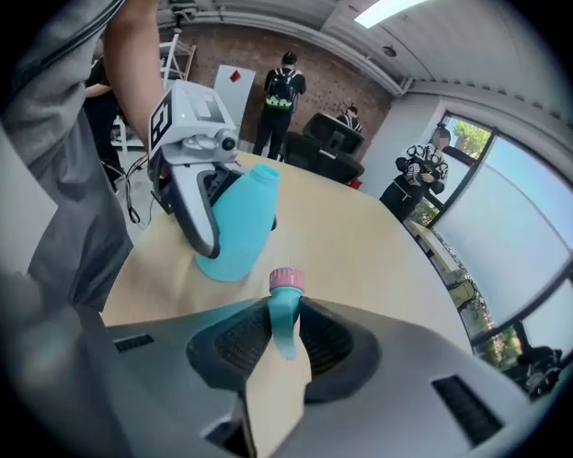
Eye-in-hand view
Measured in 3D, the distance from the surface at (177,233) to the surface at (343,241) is 39.2 cm.
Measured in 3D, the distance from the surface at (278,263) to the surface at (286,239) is 6.8 cm.
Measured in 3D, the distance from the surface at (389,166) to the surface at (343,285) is 286.6 cm.
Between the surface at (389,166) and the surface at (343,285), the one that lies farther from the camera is the surface at (389,166).
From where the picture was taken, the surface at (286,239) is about 30.4 cm away.
